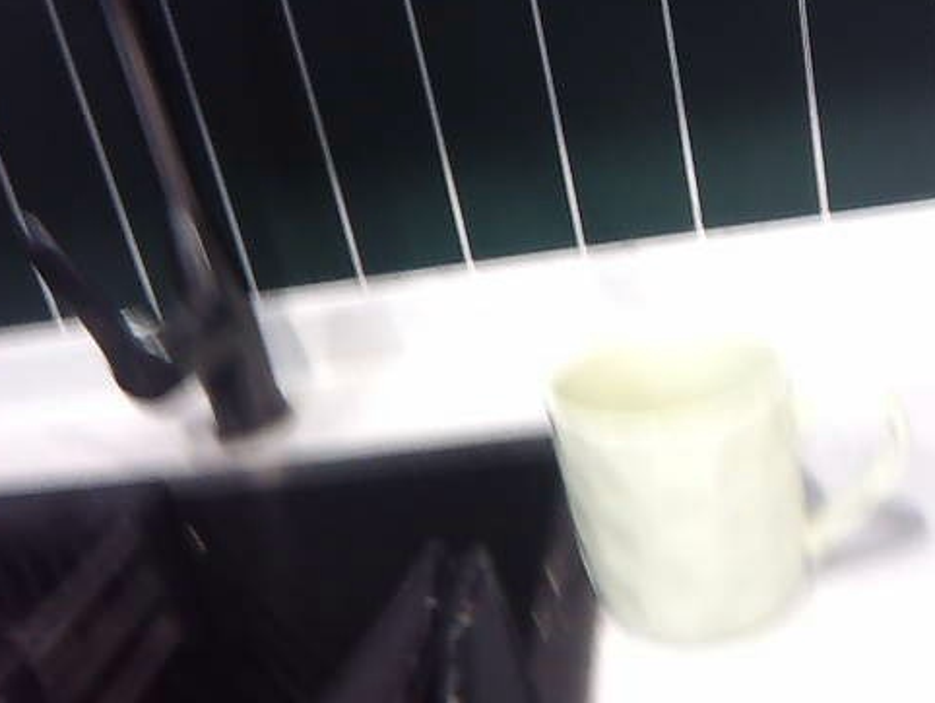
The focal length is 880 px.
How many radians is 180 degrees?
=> Pi, about 3.14 rad
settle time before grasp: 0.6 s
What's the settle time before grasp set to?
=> The settle time before grasp is 0.6 s.
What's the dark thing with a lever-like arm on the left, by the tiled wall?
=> It looks like a dark sink faucet.
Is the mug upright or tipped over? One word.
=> Upright
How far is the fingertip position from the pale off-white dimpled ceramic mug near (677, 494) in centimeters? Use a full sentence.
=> The distance from the fingertips to the pale off-white dimpled ceramic mug near (677, 494) is 20.9 cm.
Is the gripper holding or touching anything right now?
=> No gripper fingers are clearly visible, so I can't see it holding or touching anything.
